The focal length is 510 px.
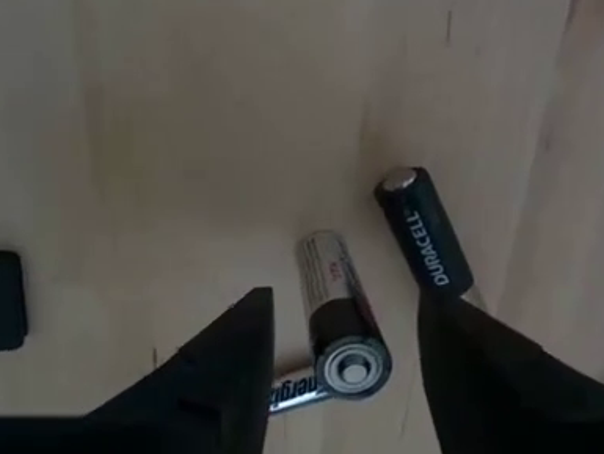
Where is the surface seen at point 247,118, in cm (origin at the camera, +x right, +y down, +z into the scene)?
(-1.3, -2.6, 12.0)

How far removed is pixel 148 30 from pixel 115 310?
7.2 centimetres

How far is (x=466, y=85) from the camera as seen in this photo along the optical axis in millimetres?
122

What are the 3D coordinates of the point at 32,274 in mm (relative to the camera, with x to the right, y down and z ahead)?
(-69, 12, 129)

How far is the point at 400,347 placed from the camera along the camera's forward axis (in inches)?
5.81

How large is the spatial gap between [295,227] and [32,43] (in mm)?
74

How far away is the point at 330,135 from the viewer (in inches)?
4.85

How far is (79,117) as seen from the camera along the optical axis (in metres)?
0.116

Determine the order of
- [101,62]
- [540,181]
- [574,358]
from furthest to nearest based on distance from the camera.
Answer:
[574,358] → [540,181] → [101,62]

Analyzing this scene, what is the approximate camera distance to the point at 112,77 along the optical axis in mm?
114

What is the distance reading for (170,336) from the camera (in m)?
0.139

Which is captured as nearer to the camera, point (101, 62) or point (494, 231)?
point (101, 62)

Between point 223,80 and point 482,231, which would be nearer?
point 223,80

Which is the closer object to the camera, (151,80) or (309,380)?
(151,80)

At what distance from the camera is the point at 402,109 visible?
0.402ft

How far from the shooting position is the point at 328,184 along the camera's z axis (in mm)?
128

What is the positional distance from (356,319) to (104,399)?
92 mm

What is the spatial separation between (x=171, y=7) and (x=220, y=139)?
0.101 ft

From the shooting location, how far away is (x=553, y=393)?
0.062 metres

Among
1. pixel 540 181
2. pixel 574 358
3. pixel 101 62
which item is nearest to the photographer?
pixel 101 62

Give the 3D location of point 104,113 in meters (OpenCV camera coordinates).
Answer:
(-0.046, -0.026, 0.116)

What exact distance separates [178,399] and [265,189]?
7.3cm
